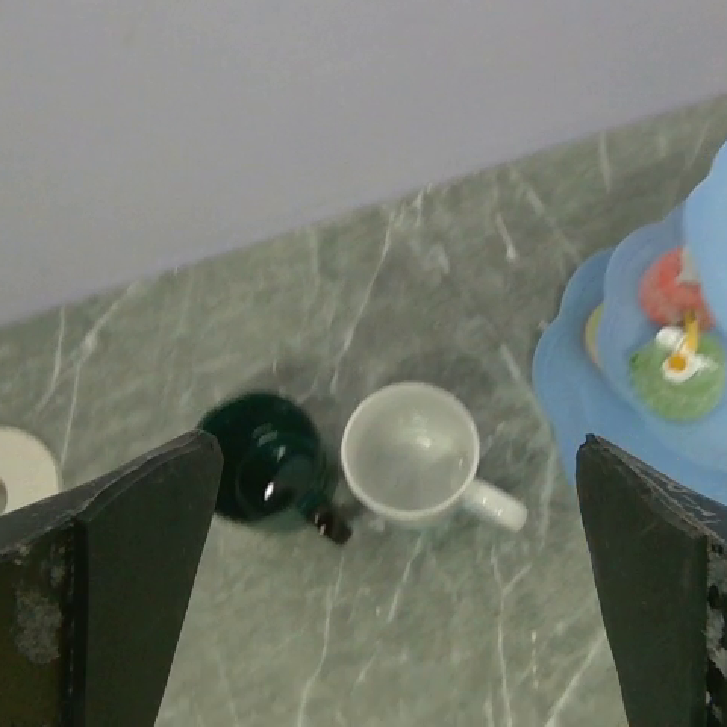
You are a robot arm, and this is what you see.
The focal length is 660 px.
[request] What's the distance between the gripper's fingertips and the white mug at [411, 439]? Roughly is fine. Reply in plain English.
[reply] About 13 inches.
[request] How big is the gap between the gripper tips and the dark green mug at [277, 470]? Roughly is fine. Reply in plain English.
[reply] Around 15 inches to the dark green mug at [277, 470].
